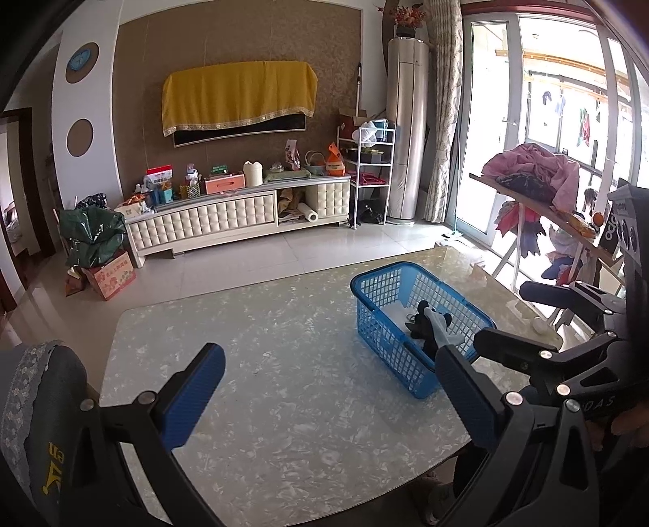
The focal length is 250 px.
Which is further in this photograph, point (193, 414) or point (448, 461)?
point (448, 461)

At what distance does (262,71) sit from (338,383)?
188.8cm

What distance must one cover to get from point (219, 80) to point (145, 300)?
152.0 centimetres

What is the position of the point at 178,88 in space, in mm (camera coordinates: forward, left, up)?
(1127, 1020, 1249)

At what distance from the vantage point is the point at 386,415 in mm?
365

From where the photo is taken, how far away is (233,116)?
1417 mm

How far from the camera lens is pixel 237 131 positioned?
1.501 m

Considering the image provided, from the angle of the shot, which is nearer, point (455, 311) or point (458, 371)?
point (458, 371)

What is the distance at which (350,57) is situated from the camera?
1475mm

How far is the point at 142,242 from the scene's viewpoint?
4.475 ft

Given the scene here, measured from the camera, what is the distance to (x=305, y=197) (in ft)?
6.559

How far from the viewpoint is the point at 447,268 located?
0.748 m

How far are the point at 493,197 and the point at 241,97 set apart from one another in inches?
81.59

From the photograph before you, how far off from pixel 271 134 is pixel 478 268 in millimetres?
1647

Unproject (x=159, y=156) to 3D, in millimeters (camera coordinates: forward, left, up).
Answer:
(1377, 1235, 841)

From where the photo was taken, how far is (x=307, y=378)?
431 mm

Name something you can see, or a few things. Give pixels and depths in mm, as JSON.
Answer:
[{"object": "marble table", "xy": [284, 365], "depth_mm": 454}, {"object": "blue plastic basket", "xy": [381, 284], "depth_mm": 526}]

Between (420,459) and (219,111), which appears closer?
(420,459)
